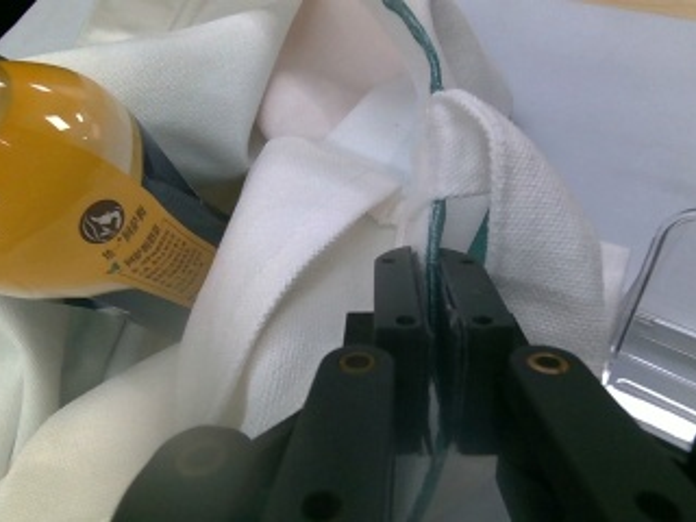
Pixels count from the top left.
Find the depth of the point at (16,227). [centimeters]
11.0 centimeters or so.
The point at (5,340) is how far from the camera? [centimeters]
That's 17.9 centimeters.
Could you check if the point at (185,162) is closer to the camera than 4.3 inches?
no
